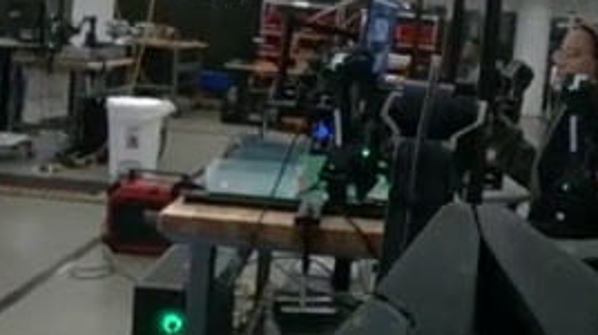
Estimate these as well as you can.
Measured in 3D, the distance from the surface at (273, 222) to the surface at (52, 18) is 4.49 meters.
The distance of the surface at (436, 135) from the surface at (442, 148) is about 0.05 meters.
Of the surface at (88, 316) and the surface at (436, 135), the more distant from the viewpoint is the surface at (88, 316).
Judging by eye, the surface at (52, 18) is 5.70 meters from the camera.
